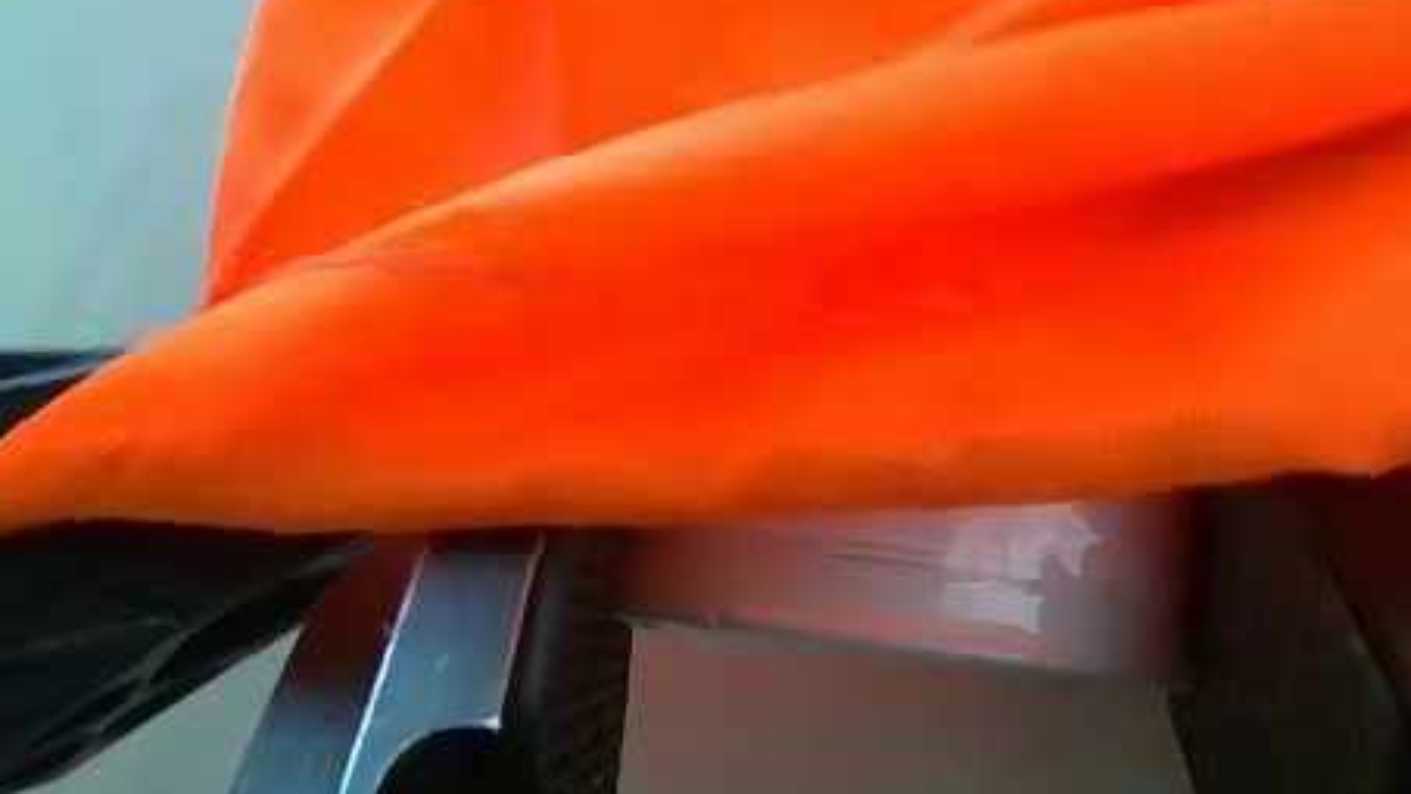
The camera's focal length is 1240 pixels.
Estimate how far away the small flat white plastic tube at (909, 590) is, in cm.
7.7
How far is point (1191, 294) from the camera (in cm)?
6.8
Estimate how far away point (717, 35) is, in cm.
9.1
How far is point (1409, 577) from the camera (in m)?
0.064
